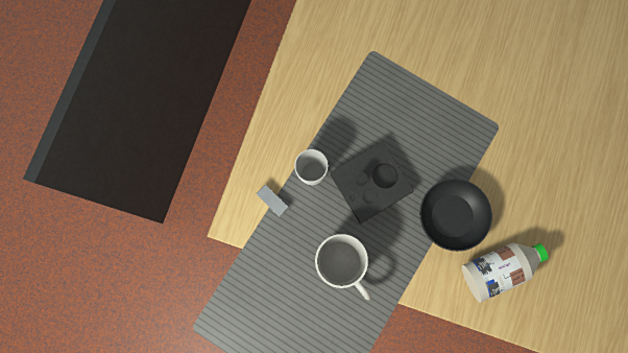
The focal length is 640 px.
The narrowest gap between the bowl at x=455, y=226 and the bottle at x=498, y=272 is 1.9 cm.
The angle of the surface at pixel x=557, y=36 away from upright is 90 degrees.
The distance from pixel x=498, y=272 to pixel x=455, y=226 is 11.4 cm.
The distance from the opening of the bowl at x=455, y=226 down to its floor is 3.0 cm.
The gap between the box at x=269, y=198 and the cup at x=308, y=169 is 4.9 cm.
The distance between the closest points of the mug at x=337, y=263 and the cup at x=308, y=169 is 9.4 cm.
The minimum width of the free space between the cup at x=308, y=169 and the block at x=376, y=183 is 0.8 cm.
